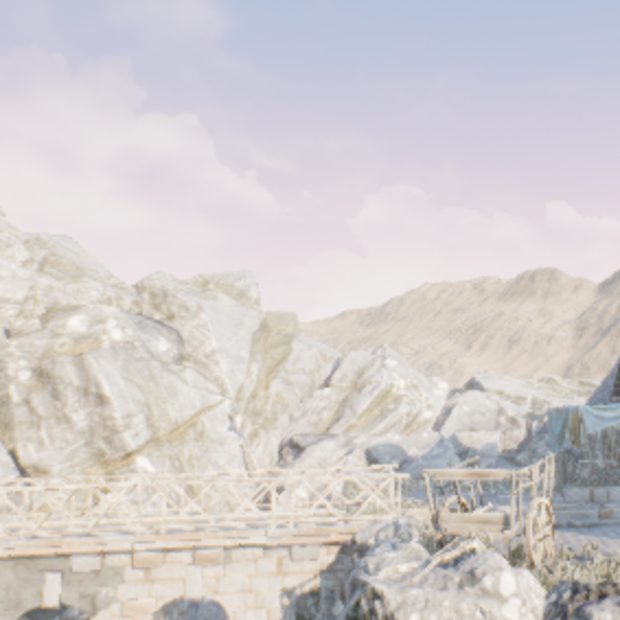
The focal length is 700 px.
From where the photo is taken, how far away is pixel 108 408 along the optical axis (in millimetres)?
34887

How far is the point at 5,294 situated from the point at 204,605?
17203 millimetres

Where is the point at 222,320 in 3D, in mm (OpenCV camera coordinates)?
(-4461, 546, 41414)

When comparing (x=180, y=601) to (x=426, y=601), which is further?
(x=180, y=601)

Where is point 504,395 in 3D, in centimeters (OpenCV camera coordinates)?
(1441, 622, 4946)

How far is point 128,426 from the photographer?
114 ft

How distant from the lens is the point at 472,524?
1132cm

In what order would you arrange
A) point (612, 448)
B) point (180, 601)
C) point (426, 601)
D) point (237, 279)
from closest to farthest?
point (426, 601), point (180, 601), point (612, 448), point (237, 279)

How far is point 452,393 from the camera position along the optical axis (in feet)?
139

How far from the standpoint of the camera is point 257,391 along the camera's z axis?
130 feet

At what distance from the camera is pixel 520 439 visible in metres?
38.0

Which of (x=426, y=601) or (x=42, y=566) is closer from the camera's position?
(x=426, y=601)

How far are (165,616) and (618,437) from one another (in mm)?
20771

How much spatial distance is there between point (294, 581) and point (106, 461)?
61.5 feet

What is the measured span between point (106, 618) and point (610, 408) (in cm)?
1720

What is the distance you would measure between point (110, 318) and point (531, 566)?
3015 centimetres

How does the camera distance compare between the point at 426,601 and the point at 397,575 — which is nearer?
the point at 426,601

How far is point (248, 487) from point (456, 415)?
11901 mm

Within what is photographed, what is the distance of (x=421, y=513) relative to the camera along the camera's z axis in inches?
805

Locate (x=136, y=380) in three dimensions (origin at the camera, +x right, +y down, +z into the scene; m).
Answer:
(-7.86, 3.31, 36.51)

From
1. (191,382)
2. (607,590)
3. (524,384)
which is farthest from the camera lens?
(524,384)

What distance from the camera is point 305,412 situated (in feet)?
129

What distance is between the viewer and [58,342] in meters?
36.6
